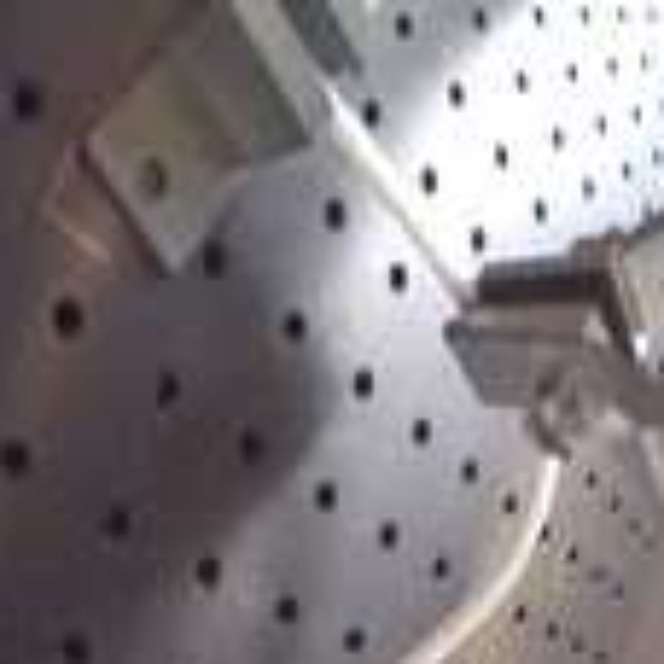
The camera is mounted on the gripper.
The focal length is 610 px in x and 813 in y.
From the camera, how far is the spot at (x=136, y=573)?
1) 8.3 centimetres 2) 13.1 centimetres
2)
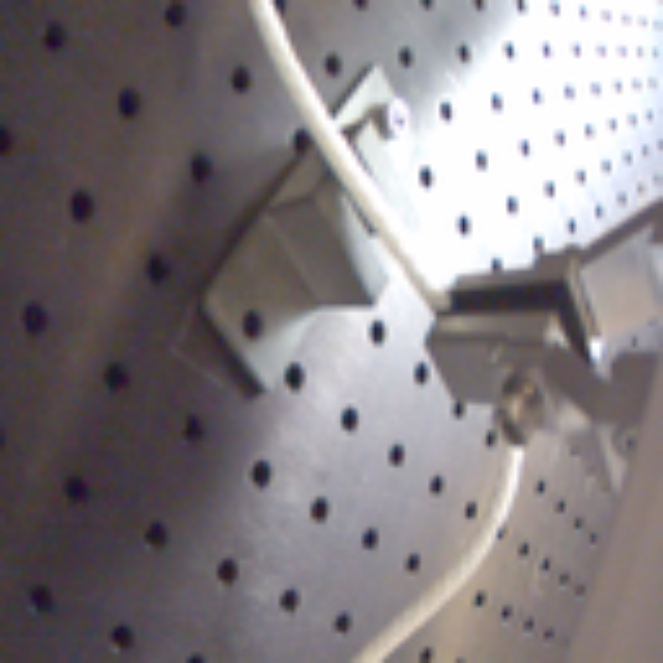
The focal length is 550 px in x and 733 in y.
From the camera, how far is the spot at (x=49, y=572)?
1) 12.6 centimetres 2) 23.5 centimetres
1)
